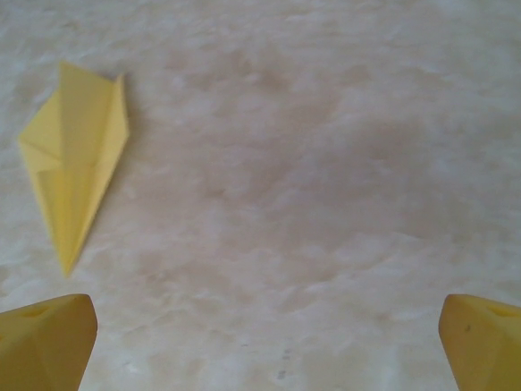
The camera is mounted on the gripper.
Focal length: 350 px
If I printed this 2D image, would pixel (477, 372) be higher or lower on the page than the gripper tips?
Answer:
In the 2D image, pixel (477, 372) appears lower than the gripper tips.
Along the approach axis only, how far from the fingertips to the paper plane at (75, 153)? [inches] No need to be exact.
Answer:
Approx. 9 in.
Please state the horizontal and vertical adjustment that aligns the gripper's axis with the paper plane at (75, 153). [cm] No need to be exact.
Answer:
Move the gripper 17 cm to the left and 4 cm down.
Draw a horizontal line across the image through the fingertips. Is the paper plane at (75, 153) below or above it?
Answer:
The paper plane at (75, 153) appears above the fingertips in the image.
